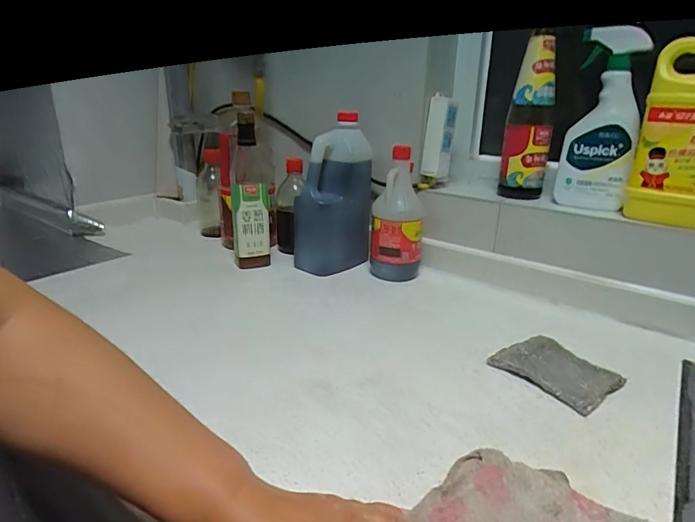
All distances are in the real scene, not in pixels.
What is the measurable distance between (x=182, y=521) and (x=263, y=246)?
1.792 ft

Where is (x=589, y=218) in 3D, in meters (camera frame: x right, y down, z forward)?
(0.354, -0.063, 0.653)

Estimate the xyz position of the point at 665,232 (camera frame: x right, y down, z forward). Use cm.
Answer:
(44.1, -4.0, 61.9)

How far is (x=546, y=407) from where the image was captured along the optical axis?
1.443 feet

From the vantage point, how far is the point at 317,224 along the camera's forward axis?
75.9 cm

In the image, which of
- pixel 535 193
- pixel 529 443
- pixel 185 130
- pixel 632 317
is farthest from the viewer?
pixel 185 130

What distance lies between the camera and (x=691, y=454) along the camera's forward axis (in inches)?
15.45

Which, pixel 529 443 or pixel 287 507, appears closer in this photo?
pixel 287 507

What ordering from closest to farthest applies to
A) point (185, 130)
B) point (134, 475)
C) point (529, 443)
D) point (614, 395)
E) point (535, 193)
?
1. point (134, 475)
2. point (529, 443)
3. point (614, 395)
4. point (535, 193)
5. point (185, 130)

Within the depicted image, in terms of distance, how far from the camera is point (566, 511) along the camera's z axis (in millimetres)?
318

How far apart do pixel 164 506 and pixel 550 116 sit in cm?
69.3

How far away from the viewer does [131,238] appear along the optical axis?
43.54 inches

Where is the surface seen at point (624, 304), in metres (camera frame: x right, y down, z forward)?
(0.390, 0.061, 0.627)

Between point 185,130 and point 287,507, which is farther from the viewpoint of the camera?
point 185,130

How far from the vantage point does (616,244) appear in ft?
2.17

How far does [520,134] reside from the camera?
0.68 metres

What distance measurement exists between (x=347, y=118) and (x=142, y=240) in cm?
56.5

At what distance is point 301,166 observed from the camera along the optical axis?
0.83 metres

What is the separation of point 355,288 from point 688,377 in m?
0.43

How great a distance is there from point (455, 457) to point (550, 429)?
106 millimetres

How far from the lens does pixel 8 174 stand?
4.024 ft

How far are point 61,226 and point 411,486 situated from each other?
105.4 centimetres

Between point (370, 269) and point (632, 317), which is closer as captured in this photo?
point (632, 317)
